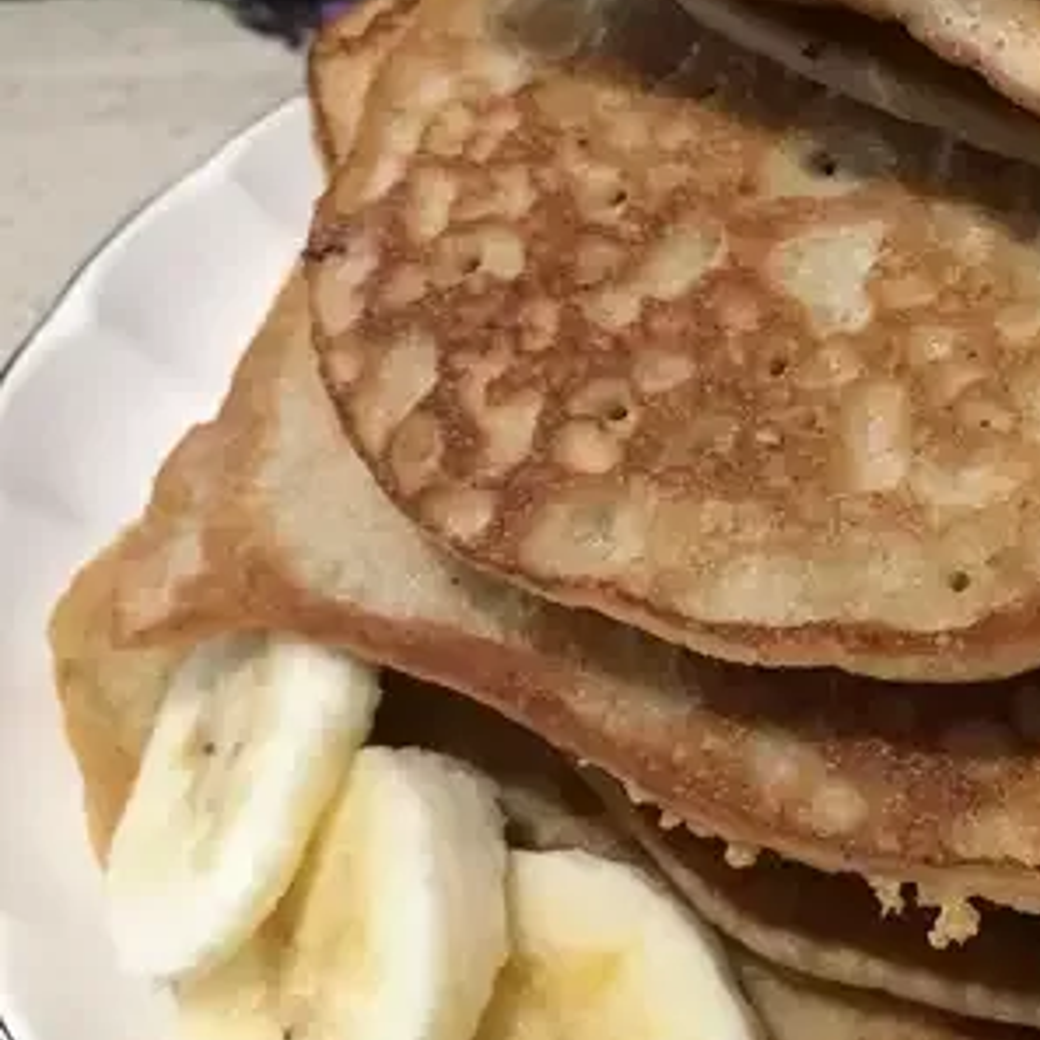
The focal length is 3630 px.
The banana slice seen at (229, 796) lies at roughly 32.1 cm from the camera.
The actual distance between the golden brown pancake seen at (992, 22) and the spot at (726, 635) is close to 5.4 cm.
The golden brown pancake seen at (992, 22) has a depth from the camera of 28.4 cm.
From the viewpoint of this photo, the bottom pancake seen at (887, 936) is 31.9 cm away.
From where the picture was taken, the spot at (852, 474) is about 30.2 cm away.
